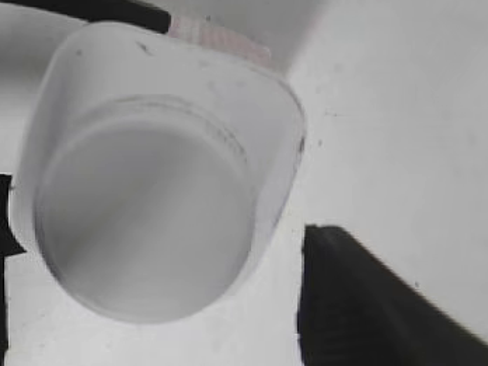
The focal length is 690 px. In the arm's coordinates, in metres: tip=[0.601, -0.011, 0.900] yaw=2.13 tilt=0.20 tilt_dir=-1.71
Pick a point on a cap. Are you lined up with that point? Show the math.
Cap: at (142, 218)
Going straight down, the gripper lands at: (154, 278)
Error right in the image ≈ -0.002 m
Error up in the image ≈ 0.012 m
Image right, in the arm's axes = (cos(yaw), sin(yaw)) = (cos(2.13), sin(2.13)) = (-0.531, 0.848)
Image up, in the arm's axes = (-sin(yaw), cos(yaw)) = (-0.848, -0.531)
Move = error right · image right + error up · image up = -0.002 · (-0.531, 0.848) + 0.012 · (-0.848, -0.531) = (-0.009, -0.008) m
Target = tip + move = (0.601, -0.011) + (-0.009, -0.008) = (0.592, -0.019) m
Length of the move = √((-0.009)² + (-0.008)²) = 0.012 m
Lined up (within 0.02 m)? 0.012 < 0.02, so yes
